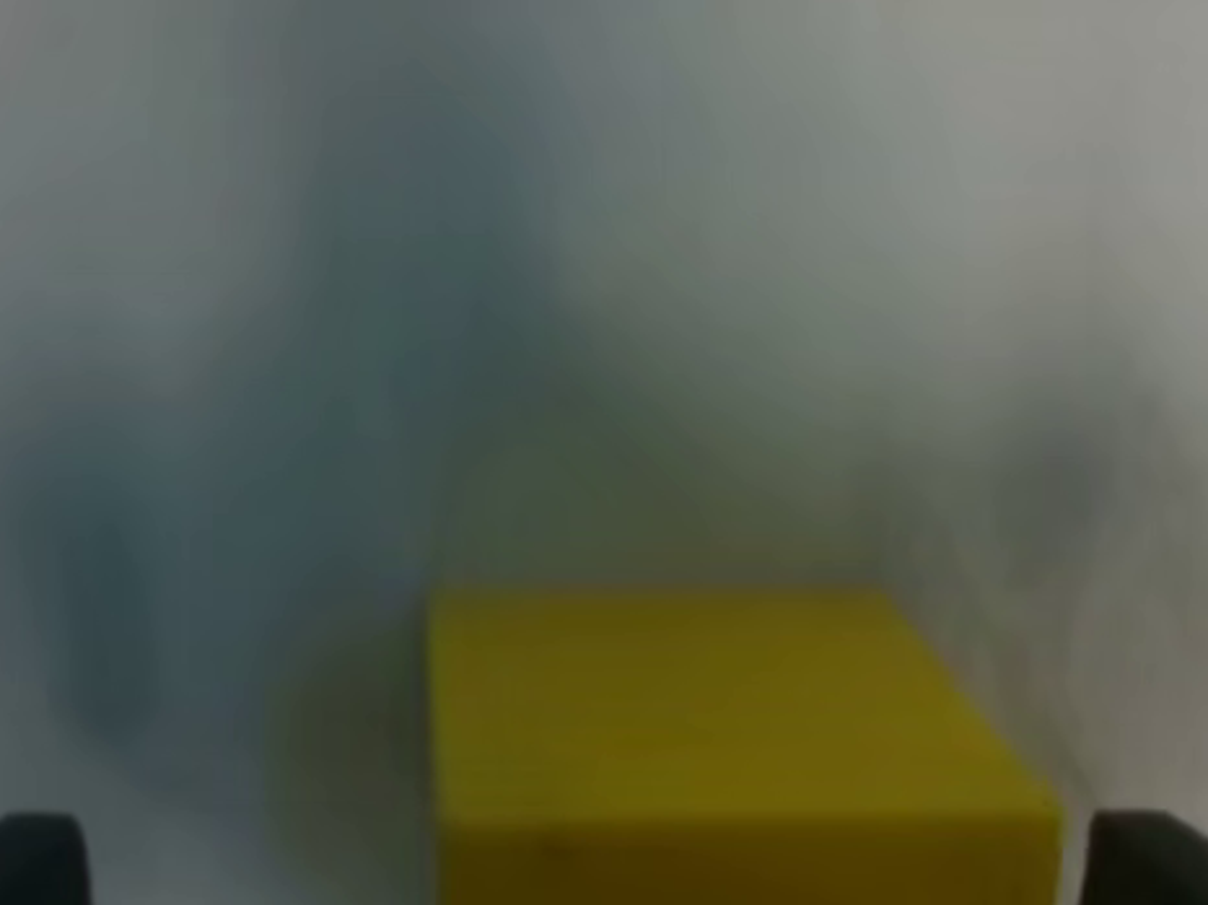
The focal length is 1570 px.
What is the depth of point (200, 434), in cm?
13.0
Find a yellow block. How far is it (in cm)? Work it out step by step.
Position in the image: (747, 862)
Edges: (441, 845), (1056, 845)
Size in the image = 1056 - 441 = 615 px
Actual size ≈ 4.1 cm
Distance = focal length * actual size / size in the image = 1570 * 4.1 / 615 = 10.5 cm
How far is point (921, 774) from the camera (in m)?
0.11
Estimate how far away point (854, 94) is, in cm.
12.6
